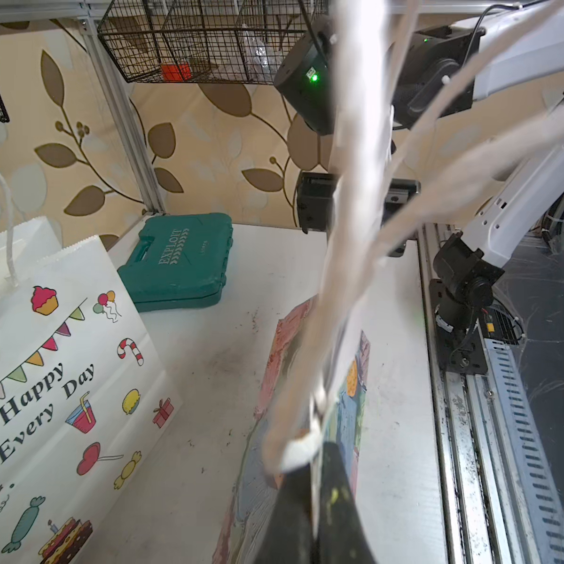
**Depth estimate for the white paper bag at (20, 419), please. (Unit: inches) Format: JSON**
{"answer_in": 10.0}

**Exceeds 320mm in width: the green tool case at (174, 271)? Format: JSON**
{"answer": false}

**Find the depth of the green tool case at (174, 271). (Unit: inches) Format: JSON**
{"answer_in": 22.7}

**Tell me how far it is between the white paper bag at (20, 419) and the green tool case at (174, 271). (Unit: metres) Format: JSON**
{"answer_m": 0.345}

